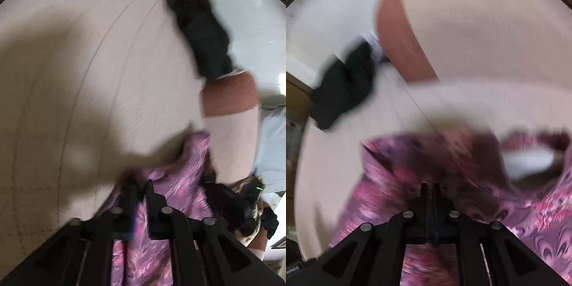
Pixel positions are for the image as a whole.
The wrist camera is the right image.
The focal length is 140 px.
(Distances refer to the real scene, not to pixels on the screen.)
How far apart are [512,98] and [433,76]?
133 millimetres

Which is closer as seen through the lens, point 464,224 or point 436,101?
point 464,224

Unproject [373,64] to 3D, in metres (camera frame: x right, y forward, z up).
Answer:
(-0.109, 0.218, 0.160)

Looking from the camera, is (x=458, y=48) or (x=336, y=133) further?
(x=336, y=133)

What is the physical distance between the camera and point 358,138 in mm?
256

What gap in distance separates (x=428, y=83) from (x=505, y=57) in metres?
0.139

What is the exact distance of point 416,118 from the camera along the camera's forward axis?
0.226 meters

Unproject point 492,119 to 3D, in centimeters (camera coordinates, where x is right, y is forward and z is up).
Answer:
(9.1, 17.8, 3.4)

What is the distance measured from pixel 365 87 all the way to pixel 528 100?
28.9 cm

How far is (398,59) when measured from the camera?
20.0 cm

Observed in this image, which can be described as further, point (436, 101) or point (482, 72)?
point (436, 101)

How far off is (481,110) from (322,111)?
14.18 inches

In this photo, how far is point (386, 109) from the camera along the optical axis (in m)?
0.258

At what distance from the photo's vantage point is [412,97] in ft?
0.813

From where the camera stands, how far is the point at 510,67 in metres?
0.136

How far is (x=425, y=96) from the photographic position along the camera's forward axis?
23.7 centimetres

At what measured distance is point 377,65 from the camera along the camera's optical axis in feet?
0.743
